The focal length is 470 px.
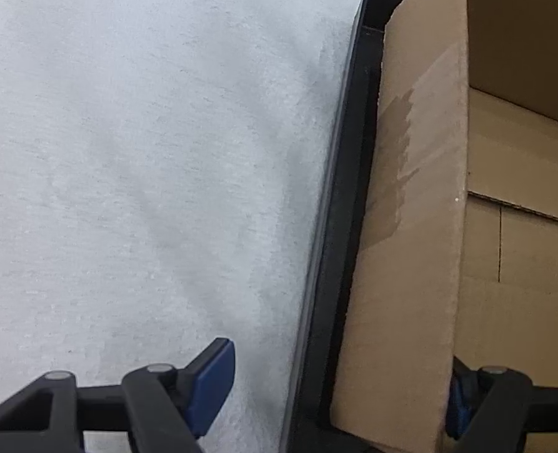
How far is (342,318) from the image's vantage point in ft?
0.625

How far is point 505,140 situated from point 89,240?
213 millimetres

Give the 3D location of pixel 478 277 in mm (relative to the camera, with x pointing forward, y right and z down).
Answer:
(202, 93, 24)

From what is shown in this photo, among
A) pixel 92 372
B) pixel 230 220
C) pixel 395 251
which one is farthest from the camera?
pixel 230 220

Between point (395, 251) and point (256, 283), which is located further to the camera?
point (256, 283)

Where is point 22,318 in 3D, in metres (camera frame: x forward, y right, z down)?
(0.183, -0.116, 0.040)

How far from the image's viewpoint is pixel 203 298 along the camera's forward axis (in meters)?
0.195

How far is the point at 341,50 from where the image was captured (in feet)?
0.805

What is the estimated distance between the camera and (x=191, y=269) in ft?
0.652

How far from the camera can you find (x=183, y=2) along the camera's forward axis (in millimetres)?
243

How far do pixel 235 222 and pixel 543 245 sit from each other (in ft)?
0.508

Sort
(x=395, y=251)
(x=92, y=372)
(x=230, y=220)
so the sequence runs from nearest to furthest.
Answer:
1. (x=395, y=251)
2. (x=92, y=372)
3. (x=230, y=220)

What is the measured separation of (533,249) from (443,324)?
139 mm

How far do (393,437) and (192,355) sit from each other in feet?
0.326

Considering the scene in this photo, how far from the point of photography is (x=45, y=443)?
6.5 cm

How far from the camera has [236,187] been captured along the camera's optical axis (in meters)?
0.213

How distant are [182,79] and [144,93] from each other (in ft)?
0.069

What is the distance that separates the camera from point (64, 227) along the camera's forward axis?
197 mm

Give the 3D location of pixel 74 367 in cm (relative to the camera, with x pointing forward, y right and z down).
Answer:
(18.0, -8.9, 5.9)

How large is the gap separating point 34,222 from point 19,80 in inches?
3.34

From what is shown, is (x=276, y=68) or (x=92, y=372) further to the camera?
(x=276, y=68)

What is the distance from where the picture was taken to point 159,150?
21.4 centimetres

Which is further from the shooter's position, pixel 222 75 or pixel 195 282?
pixel 222 75
